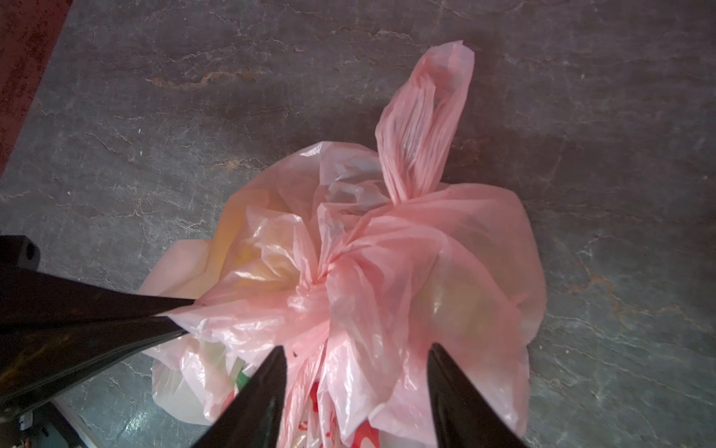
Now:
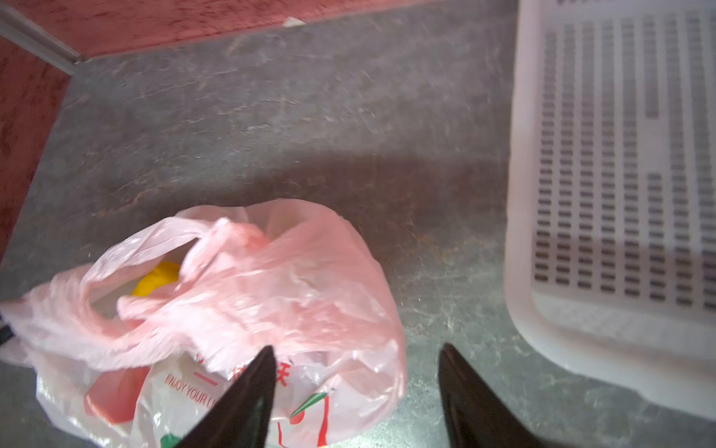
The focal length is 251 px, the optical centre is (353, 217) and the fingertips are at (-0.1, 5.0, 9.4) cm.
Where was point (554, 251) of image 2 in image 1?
out of view
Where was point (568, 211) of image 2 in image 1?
out of view
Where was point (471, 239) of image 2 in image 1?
[674, 310]
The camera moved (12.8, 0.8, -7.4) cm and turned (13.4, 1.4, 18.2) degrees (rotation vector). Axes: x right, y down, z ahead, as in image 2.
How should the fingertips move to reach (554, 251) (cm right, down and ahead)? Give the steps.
Match in image 1: out of view, so can't triangulate
Depth ≈ 22.5 cm
Right of the camera = (x - centre x) · depth / focal length = (554 - 353) · 22.5 / 251 = 18.0 cm
Down from the camera = (y - centre y) · depth / focal length = (251 - 217) · 22.5 / 251 = 3.0 cm
Offset = (right, down, depth) - fingertips = (18.0, 3.0, 22.5) - (-0.1, 5.0, 9.4) = (18.1, -2.0, 13.1) cm
Between the fingers? no
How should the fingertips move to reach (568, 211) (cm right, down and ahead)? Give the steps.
Match in image 1: out of view, so can't triangulate
Depth ≈ 23.1 cm
Right of the camera = (x - centre x) · depth / focal length = (568 - 353) · 23.1 / 251 = 19.8 cm
Down from the camera = (y - centre y) · depth / focal length = (211 - 217) · 23.1 / 251 = -0.6 cm
Offset = (right, down, depth) - fingertips = (19.8, -0.6, 23.1) - (-0.1, 5.0, 9.4) = (19.9, -5.6, 13.7) cm
Between the fingers? no
